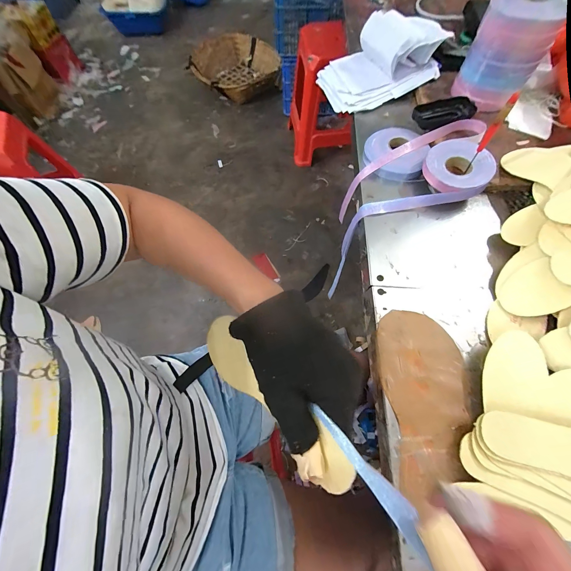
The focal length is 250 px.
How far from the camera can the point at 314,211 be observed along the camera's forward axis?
52.24 inches

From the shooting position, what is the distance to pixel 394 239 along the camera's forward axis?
1.337ft

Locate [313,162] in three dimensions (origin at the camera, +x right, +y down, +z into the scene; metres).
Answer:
(0.168, -0.730, 1.502)

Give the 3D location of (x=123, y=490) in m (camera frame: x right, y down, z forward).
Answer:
(-0.107, 0.136, 0.168)

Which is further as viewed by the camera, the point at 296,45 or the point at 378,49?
the point at 296,45

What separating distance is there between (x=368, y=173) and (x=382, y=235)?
0.128 meters

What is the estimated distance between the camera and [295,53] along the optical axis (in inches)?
51.62

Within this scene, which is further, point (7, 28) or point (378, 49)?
point (7, 28)

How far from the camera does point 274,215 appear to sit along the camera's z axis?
4.439 ft

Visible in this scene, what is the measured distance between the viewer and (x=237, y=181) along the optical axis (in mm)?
1458

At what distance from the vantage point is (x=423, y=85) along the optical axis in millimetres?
536

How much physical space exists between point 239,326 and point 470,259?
38.1 cm

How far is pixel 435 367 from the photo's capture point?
1.056ft

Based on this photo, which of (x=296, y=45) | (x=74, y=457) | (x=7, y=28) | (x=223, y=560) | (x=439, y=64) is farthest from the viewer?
(x=7, y=28)

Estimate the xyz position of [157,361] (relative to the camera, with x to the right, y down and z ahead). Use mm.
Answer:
(-196, 117, 388)

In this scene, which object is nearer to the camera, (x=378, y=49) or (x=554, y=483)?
(x=554, y=483)

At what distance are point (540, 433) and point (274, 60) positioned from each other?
2377 millimetres

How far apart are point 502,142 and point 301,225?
0.889 m

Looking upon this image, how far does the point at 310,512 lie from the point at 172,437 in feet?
0.996

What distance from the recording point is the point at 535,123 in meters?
0.470

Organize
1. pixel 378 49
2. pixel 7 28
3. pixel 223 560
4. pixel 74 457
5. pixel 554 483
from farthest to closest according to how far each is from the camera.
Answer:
pixel 7 28, pixel 378 49, pixel 223 560, pixel 554 483, pixel 74 457

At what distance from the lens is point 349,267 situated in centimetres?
108.7

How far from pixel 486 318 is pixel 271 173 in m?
1.370
